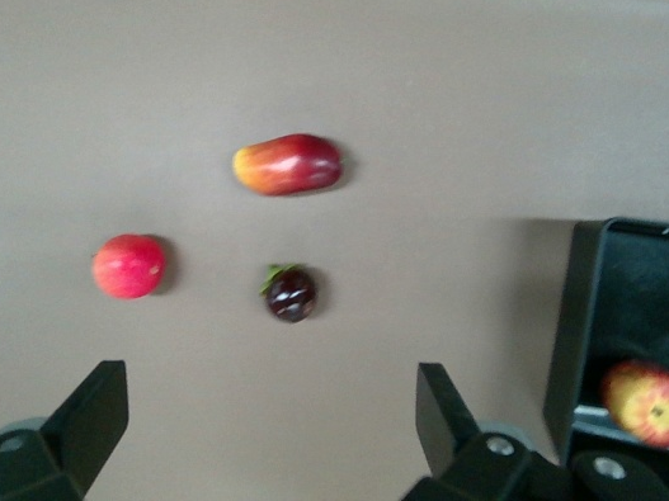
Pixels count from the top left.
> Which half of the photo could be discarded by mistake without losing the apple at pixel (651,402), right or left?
left
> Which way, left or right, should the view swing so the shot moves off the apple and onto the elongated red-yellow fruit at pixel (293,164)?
left
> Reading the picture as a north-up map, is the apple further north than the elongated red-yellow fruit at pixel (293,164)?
no
